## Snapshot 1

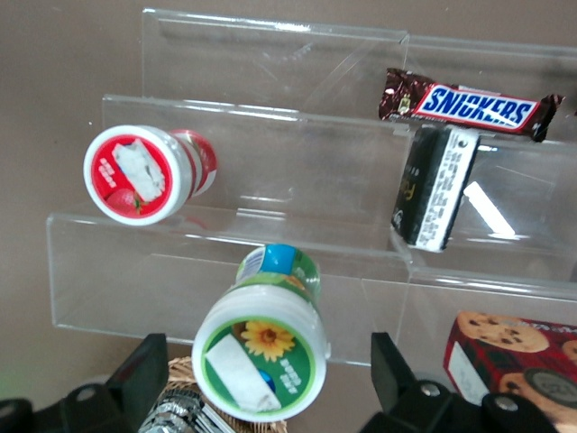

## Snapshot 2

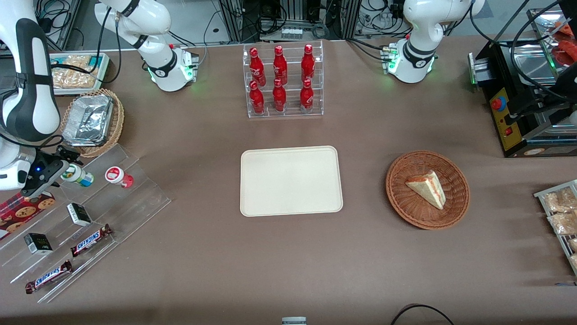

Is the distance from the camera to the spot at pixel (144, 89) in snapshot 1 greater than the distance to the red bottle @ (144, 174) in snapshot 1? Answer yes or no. Yes
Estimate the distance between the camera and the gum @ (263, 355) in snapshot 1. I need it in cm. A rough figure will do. 14 centimetres
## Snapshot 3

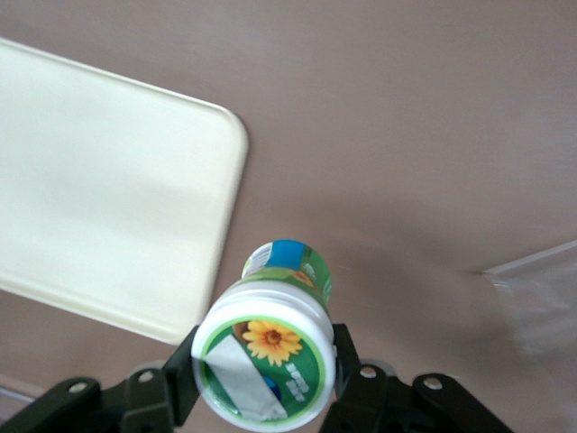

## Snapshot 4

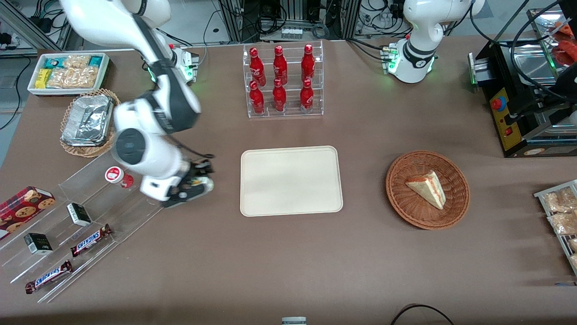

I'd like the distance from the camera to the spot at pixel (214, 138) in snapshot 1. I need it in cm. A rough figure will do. 35 centimetres
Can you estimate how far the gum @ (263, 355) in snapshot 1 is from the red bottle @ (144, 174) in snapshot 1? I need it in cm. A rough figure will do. 12 centimetres
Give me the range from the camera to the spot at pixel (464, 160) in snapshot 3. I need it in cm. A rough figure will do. 33 centimetres
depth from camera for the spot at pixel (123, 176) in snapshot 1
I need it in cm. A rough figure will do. 19 centimetres
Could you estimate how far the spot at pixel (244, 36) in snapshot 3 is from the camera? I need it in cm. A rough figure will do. 32 centimetres
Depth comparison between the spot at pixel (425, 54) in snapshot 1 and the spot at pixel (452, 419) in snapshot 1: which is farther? The spot at pixel (425, 54) in snapshot 1
